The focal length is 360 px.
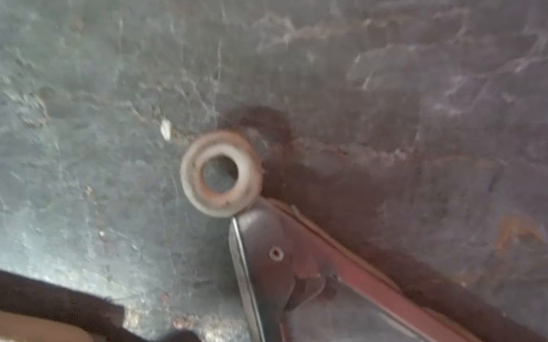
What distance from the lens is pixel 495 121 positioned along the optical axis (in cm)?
13.7

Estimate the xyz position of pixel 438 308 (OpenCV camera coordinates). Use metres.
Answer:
(0.060, 0.048, 0.142)

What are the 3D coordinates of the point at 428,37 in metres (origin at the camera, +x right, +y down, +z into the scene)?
(0.050, -0.041, 0.130)

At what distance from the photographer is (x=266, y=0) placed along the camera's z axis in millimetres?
119

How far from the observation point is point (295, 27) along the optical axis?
0.398 feet

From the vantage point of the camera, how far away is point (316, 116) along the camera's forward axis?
0.413ft

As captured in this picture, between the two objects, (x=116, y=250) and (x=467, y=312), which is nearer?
(x=116, y=250)

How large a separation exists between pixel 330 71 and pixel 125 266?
9.4cm

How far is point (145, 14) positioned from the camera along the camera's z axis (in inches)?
4.41

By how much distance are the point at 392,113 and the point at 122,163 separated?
93 mm

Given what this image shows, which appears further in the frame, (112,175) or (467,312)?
(467,312)

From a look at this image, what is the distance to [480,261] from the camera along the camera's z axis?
14.3 cm

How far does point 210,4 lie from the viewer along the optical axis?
0.378 ft

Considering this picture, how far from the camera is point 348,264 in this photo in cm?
12.0

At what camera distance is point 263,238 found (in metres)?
0.12

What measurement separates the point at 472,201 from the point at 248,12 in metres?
0.10

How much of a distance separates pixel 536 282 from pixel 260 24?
0.442 ft

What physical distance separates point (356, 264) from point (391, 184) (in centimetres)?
3.0

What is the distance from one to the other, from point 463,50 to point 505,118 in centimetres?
2.7

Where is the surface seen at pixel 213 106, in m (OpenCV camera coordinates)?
(-0.021, -0.020, 0.119)
